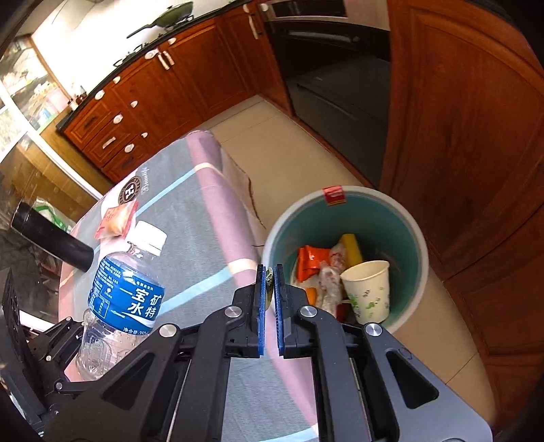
In this picture, how far from the camera is pixel column 174, row 301 in inches?
9.3
Of pixel column 151, row 116 and pixel column 439, row 196, which sits deeper in the scene?
pixel column 151, row 116
Is pixel column 324, row 154 nearer to the camera than pixel column 96, row 251, or the other way round?
pixel column 96, row 251
how far is pixel column 234, row 231 from pixel column 324, row 154 in real life
(Unit: inches)
30.8
Pixel column 234, row 231 vs pixel column 249, row 151: is the first one farther from the camera? Write 1 for yes and 0 for no.
0
dist pixel column 439, row 196 to pixel column 174, row 301 in inches?
21.3
Quick check: how far is pixel column 249, row 151 from pixel column 96, row 251 in inches?
35.7
